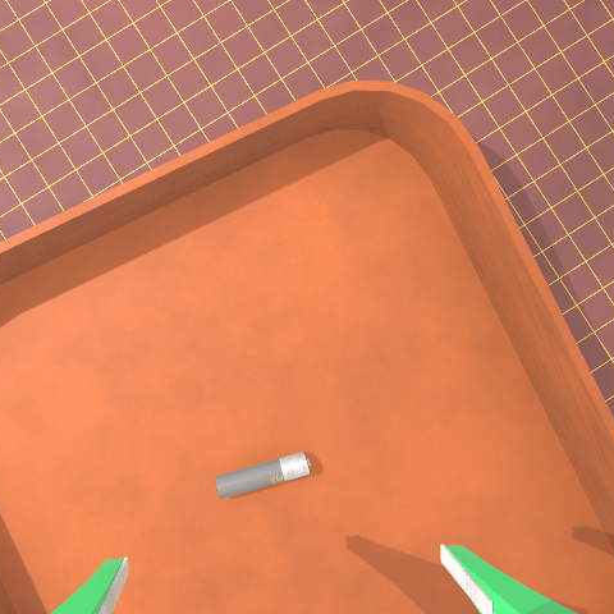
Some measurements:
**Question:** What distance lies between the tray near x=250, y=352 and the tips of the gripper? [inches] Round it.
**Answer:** 4 inches

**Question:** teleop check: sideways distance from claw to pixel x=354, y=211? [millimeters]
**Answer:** Right: 44 millimeters

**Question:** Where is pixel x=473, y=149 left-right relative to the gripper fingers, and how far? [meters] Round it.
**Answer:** Right: 0.08 meters

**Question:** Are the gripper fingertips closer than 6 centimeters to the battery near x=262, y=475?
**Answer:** No

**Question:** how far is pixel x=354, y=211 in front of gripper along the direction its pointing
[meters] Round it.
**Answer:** 0.10 meters

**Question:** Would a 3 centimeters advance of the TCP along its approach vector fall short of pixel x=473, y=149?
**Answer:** Yes

